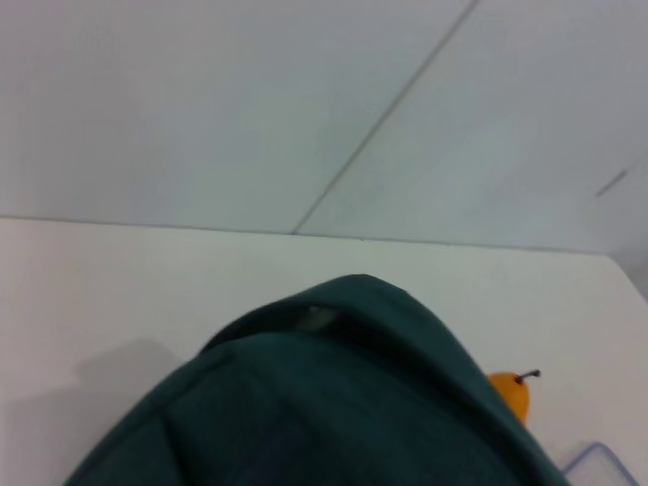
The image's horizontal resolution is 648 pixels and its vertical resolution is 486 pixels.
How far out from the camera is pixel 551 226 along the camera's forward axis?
2.449 feet

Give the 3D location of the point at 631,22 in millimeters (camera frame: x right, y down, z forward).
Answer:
(236, -168, 467)

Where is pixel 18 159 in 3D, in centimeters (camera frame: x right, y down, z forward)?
(-17.5, -5.1, 36.6)

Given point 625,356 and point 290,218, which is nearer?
point 290,218

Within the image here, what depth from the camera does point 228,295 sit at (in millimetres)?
466

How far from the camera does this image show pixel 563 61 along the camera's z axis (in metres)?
0.48

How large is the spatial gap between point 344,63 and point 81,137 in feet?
0.55

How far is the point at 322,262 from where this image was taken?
551 millimetres

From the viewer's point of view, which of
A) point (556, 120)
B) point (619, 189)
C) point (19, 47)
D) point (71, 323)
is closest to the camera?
point (19, 47)

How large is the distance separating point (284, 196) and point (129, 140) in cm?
14.5

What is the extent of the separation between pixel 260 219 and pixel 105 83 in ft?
0.63

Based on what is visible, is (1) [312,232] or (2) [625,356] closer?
(1) [312,232]

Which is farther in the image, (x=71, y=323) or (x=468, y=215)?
(x=468, y=215)

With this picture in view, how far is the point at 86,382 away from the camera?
14.27 inches

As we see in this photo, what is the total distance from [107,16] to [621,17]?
0.36 meters

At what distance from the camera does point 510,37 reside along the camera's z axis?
43.3cm

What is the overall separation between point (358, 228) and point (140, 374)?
0.27 m

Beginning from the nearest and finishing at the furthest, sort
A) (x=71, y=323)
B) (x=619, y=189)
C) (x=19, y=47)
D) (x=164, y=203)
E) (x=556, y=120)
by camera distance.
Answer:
1. (x=19, y=47)
2. (x=71, y=323)
3. (x=164, y=203)
4. (x=556, y=120)
5. (x=619, y=189)

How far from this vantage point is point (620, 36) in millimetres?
478

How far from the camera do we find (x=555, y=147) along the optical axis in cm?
58.8

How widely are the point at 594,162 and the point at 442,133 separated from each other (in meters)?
0.23

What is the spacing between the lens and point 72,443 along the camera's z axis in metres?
0.34

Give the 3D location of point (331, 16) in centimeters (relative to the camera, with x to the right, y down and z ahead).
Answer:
(0.8, -13.3, 35.9)
